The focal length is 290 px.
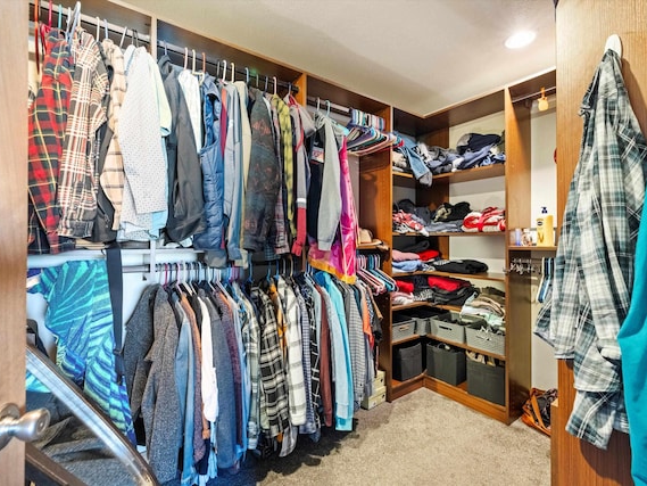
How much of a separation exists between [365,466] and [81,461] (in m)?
1.30

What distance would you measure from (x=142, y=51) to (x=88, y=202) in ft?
2.17

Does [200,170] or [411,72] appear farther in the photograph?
[411,72]

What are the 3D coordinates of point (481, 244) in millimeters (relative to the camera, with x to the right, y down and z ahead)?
(1356, 10, 2487)

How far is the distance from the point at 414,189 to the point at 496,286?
114 centimetres

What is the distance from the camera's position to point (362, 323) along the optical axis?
1802 mm

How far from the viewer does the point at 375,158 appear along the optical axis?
2.34 m

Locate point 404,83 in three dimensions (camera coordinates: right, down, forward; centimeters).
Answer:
(62, -122, 224)

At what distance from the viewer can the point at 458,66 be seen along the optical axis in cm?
200

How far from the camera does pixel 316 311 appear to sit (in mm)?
1628

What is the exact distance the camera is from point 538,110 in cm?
220

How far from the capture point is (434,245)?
2.79m

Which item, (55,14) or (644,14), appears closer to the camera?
(644,14)

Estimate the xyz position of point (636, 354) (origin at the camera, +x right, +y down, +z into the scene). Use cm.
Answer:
(66, 24, 61)

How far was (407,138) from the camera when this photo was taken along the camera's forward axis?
2641 mm

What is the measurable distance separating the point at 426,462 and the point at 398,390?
688 millimetres

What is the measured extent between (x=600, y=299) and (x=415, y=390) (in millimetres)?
2035

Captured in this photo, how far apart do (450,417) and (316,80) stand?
2420 millimetres

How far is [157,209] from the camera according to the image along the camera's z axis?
1152mm

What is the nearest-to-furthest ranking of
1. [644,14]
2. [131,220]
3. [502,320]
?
[644,14], [131,220], [502,320]

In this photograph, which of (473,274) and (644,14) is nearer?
(644,14)

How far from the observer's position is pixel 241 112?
1.42 meters

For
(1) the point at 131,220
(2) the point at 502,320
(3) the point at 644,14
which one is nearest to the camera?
(3) the point at 644,14
